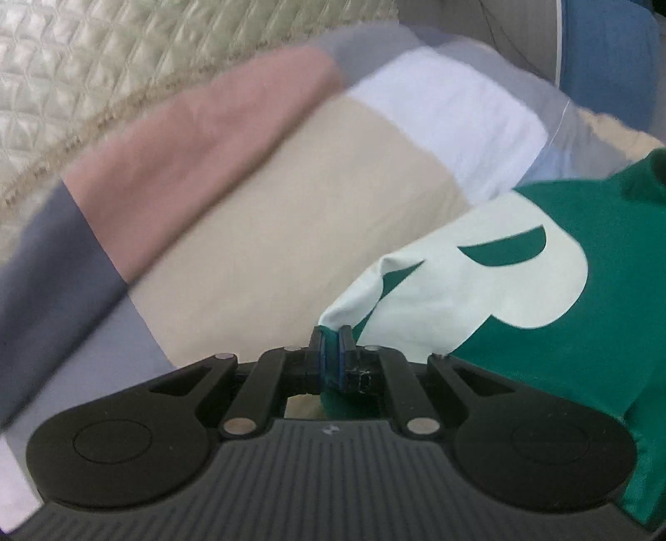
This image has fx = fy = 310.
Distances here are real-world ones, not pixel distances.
Q1. how far between the point at (522, 412) and the point at (114, 380)
Tell me briefly.
A1. About 22.0 cm.

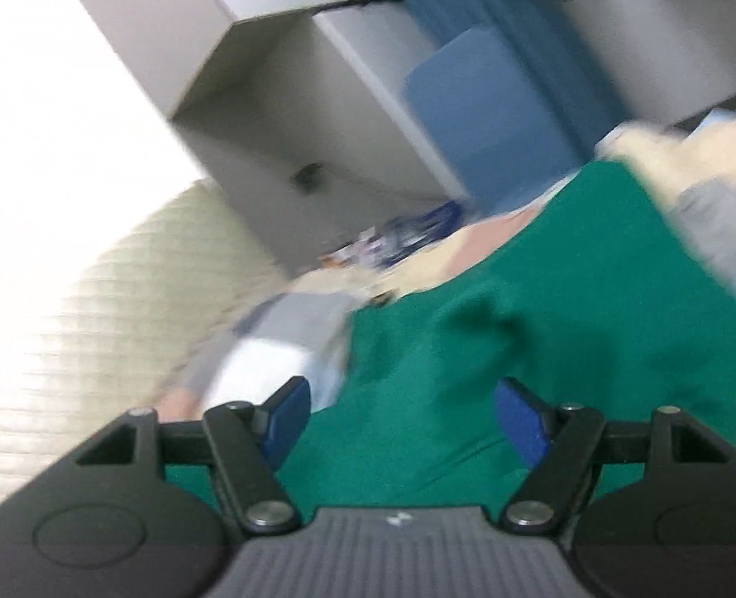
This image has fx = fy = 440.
Q2. how far between the point at (533, 190) and the point at (54, 368)
Tell me briefly.
A2. About 144.9 cm.

